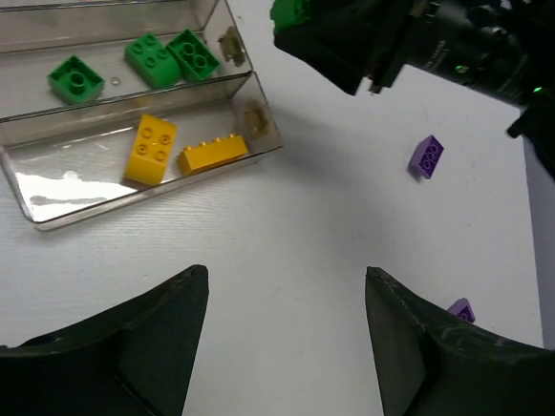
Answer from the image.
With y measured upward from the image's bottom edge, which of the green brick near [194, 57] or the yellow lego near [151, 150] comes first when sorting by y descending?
The green brick.

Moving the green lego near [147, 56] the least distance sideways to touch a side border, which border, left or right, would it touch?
Left.

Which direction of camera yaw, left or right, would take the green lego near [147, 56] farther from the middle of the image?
Right.

